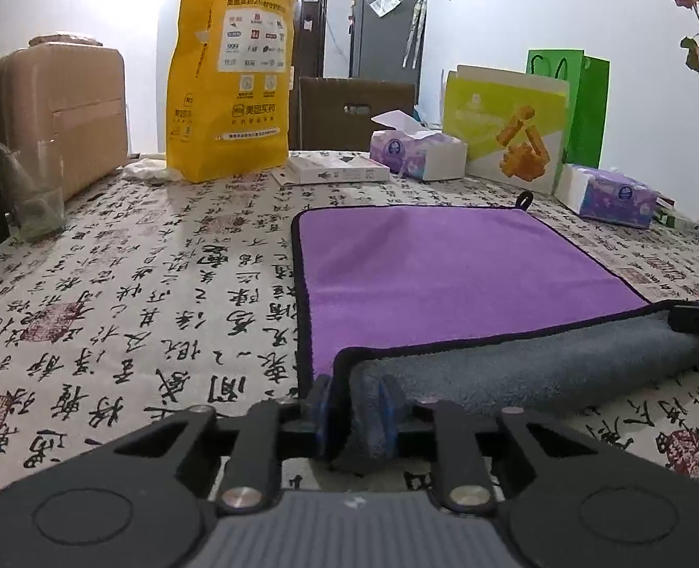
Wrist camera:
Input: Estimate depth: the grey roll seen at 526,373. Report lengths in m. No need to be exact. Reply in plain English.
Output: Its depth is about 0.16 m.
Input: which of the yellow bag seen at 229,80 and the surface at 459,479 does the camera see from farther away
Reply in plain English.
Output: That would be the yellow bag seen at 229,80.
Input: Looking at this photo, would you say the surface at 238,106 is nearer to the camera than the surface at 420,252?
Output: Nope.
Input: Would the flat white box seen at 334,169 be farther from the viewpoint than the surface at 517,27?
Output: Nope.
